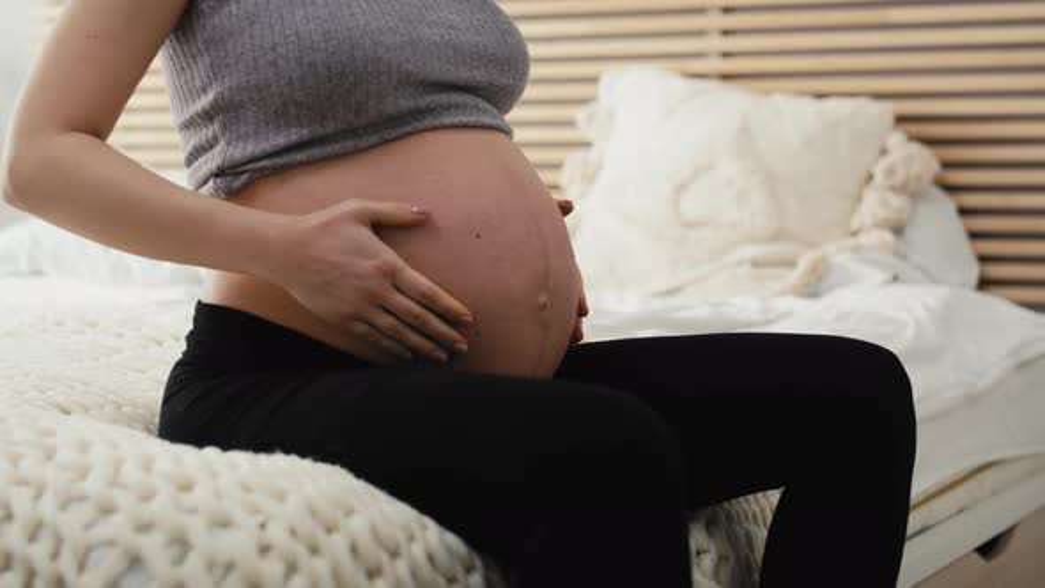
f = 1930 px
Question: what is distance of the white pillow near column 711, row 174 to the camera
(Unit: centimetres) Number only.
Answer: 255.7

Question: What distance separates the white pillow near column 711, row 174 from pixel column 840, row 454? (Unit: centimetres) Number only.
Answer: 140.4

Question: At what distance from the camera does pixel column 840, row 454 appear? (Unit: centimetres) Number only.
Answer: 117.8

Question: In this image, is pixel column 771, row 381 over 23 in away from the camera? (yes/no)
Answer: yes

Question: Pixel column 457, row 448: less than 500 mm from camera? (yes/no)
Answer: no

